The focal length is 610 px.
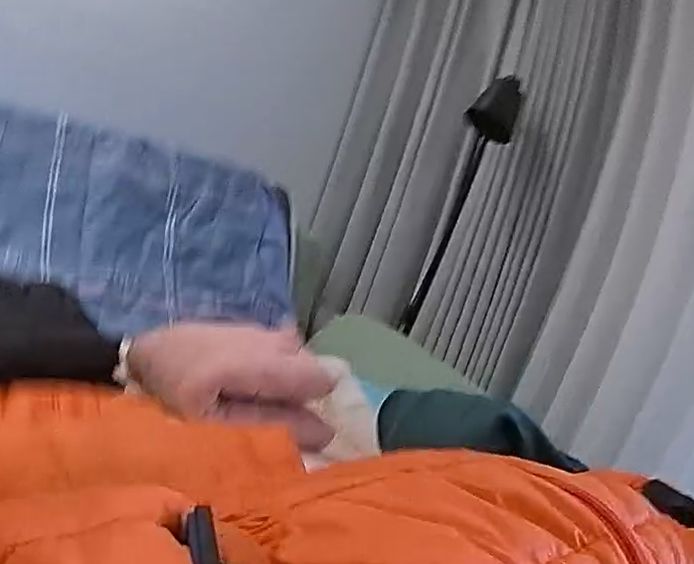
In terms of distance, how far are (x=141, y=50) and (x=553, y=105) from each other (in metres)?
1.086

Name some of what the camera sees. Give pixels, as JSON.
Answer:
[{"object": "orange quilted puffer jacket", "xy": [454, 552]}]

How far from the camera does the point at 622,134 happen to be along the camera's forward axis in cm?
143.9

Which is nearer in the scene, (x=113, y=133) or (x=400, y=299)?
(x=113, y=133)

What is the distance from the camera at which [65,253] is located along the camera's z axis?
4.004 feet

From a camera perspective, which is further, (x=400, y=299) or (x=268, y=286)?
(x=400, y=299)

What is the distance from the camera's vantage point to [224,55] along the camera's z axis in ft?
5.538

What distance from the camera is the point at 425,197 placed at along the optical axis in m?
1.816

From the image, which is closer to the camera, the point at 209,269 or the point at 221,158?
the point at 209,269

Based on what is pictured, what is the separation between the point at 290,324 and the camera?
160.8 centimetres

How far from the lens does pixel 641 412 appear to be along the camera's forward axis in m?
1.325

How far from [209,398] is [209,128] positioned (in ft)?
3.855

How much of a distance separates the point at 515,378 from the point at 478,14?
1078mm

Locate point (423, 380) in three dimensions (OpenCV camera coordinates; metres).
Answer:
(0.184, 0.225, 1.439)

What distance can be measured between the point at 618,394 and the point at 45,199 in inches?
54.89

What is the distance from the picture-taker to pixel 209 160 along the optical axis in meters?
1.597

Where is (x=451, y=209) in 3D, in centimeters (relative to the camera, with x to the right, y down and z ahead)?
(30.3, -20.8, 173.0)

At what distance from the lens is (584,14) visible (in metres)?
1.490
